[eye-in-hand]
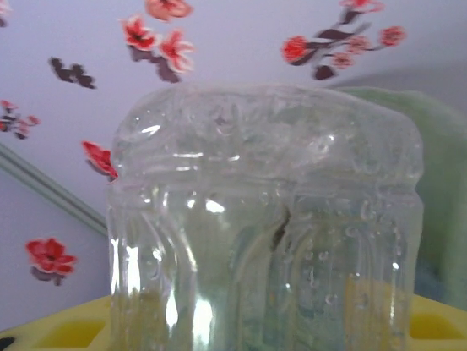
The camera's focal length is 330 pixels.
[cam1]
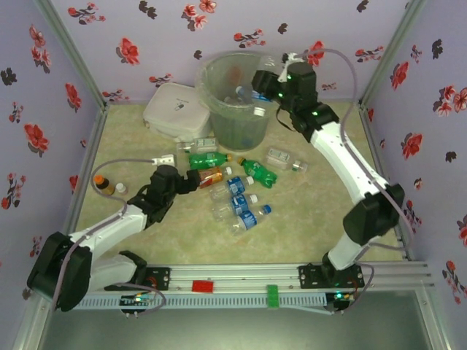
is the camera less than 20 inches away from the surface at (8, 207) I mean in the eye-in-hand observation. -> nope
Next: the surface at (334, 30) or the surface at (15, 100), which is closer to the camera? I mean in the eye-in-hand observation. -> The surface at (334, 30) is the nearer one.
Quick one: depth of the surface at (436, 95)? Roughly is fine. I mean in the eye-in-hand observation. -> 14 inches.
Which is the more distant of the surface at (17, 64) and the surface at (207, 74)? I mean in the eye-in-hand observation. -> I'd go with the surface at (17, 64).
